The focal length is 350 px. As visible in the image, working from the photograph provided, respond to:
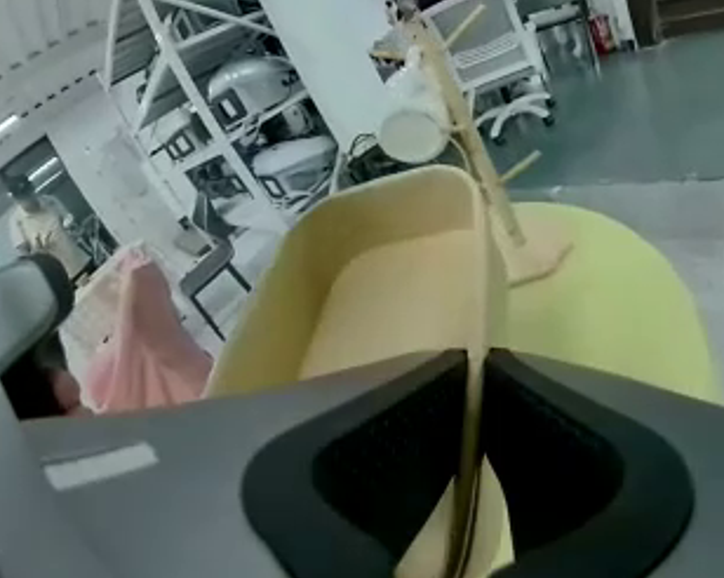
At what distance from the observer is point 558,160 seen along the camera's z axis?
1300mm

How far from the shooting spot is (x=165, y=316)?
4.622 ft

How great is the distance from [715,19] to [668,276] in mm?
2711

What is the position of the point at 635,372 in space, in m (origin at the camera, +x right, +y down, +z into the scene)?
(0.255, 0.100, 0.287)

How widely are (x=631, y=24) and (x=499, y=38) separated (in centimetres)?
132.1

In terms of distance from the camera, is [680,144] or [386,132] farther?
[680,144]

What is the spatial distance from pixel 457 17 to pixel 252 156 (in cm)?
119.1

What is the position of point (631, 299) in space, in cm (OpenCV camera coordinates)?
(29.5, 3.0, 33.1)

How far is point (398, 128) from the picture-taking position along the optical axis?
372 millimetres

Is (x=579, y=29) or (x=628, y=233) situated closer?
(x=628, y=233)

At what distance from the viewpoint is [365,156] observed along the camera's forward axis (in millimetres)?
1333

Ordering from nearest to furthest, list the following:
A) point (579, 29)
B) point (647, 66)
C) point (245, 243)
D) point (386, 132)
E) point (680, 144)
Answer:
point (386, 132) < point (680, 144) < point (647, 66) < point (579, 29) < point (245, 243)

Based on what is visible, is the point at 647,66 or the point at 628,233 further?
the point at 647,66

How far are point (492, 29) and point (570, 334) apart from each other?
1.608m

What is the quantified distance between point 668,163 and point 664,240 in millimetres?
296

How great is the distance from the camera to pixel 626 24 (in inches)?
59.39

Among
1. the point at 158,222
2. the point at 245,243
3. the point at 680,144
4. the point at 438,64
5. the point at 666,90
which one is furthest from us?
the point at 158,222

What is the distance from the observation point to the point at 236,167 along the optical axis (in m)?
1.440

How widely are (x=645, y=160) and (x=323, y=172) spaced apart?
1426mm

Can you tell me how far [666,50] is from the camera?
4.393 ft

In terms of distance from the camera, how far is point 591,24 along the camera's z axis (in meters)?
1.749

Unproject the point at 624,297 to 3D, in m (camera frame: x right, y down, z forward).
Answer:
(0.291, 0.027, 0.338)

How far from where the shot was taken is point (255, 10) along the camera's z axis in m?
1.292
